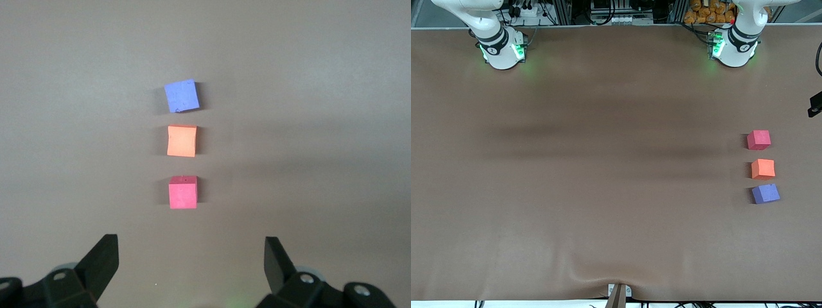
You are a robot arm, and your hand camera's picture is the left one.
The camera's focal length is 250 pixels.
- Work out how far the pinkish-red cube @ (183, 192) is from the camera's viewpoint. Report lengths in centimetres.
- Roughly 55.7 cm from the viewpoint.
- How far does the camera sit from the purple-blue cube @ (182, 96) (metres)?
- The purple-blue cube @ (182, 96) sits about 0.516 m away.
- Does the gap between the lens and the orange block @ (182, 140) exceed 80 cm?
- No
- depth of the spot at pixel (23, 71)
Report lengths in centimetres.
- Roughly 55.6 cm from the viewpoint.
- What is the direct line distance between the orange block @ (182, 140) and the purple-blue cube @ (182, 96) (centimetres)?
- It comes to 9.6 cm.
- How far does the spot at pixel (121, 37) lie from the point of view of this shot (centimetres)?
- That's 54.5 cm.
